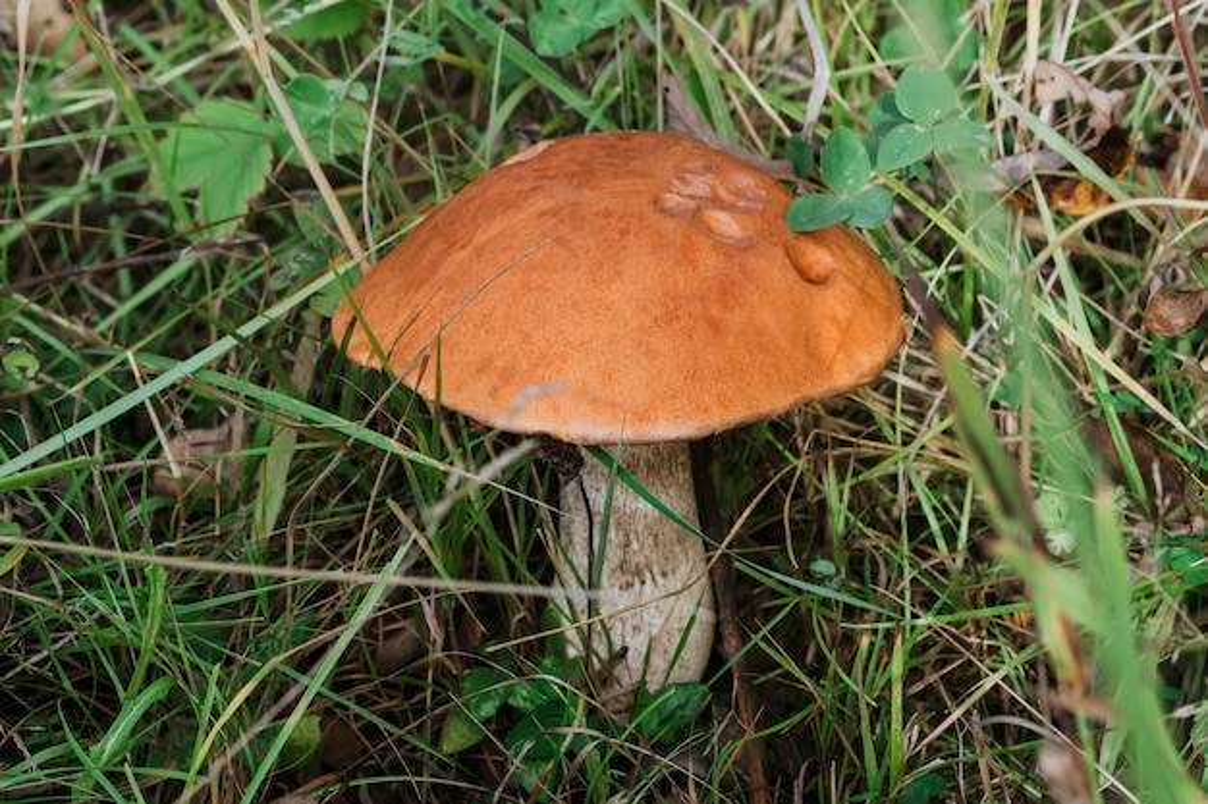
### How wide must the gripper open to fit around the mushroom stem at pixel column 637, row 571, in inches?
approx. 1.3 inches

### Across, is the mushroom at pixel column 626, row 351 bigger than 3 inches?
yes

### What's the length of the vector from the mushroom stem at pixel column 637, row 571 to the green leaf at pixel column 220, row 159, in inches?
approx. 6.4 inches

### Ignore everything else; how wide is the green leaf at pixel column 220, row 159, in inches?
approx. 1.1 inches

